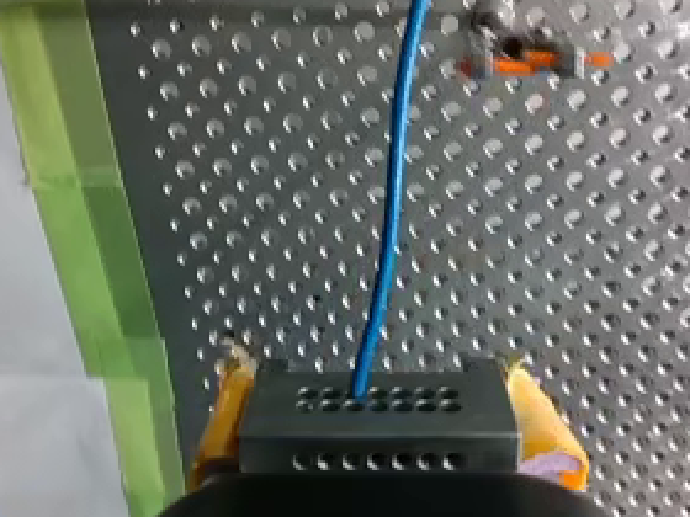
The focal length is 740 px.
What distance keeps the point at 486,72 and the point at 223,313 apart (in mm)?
193

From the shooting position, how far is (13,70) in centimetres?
38.4

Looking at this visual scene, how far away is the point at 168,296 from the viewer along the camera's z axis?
1.383 ft

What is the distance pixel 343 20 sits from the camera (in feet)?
1.17

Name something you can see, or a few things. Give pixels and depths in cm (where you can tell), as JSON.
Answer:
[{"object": "small clip", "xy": [528, 60], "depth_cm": 35.4}, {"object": "dark perforated connector block", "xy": [378, 446]}]

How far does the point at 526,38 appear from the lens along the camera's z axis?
0.35 metres

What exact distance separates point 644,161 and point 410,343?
0.511 ft

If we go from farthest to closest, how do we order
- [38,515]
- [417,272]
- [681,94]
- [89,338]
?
[38,515] > [89,338] > [417,272] > [681,94]

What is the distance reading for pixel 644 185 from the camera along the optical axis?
369mm

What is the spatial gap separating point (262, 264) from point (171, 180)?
0.213 ft

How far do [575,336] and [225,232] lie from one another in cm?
19.9

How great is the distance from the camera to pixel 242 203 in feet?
1.30

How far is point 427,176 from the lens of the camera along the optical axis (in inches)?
14.93

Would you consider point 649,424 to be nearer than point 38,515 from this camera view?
Yes

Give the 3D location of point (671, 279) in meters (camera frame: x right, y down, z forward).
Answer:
(0.171, 0.011, 0.385)

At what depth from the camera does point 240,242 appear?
40.5 centimetres

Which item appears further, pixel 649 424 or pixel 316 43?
pixel 649 424

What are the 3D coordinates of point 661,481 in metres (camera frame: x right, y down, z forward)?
(0.187, 0.132, 0.430)
